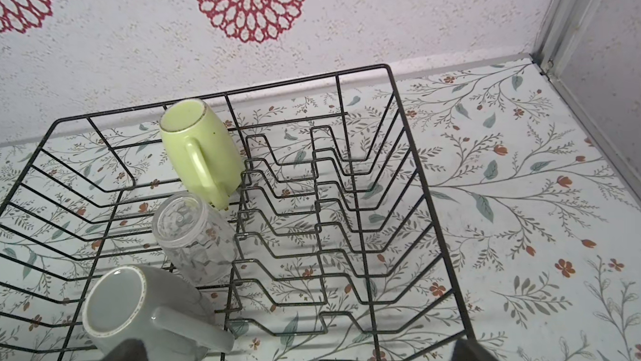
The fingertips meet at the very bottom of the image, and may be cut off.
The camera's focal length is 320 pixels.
### Is the lime-green mug at (201,146) left or right of the gripper, and by how much?
Left: 116 mm.

### how far is the hand from the grey mug at (144,318) at the finger tips
Around 196 mm.

